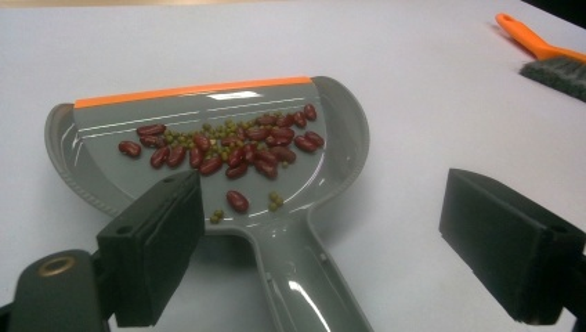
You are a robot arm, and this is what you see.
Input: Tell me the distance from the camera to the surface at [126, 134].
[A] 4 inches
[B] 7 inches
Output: [B]
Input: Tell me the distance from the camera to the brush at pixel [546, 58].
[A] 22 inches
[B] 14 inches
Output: [B]
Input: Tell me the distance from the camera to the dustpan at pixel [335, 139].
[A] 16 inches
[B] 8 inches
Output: [B]
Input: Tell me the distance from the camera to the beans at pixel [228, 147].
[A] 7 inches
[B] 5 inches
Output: [A]
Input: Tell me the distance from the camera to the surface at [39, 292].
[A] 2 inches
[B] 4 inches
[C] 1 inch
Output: [A]
